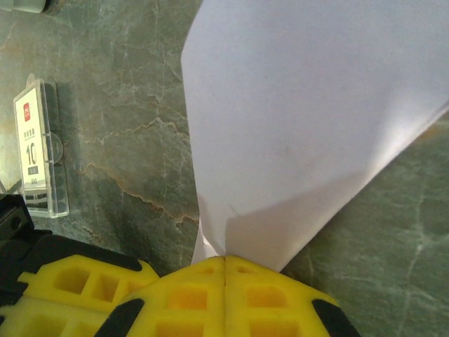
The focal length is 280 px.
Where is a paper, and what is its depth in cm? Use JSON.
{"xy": [307, 93], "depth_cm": 7.0}
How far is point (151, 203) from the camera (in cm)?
12.3
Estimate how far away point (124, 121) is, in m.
0.13
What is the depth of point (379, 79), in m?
0.06
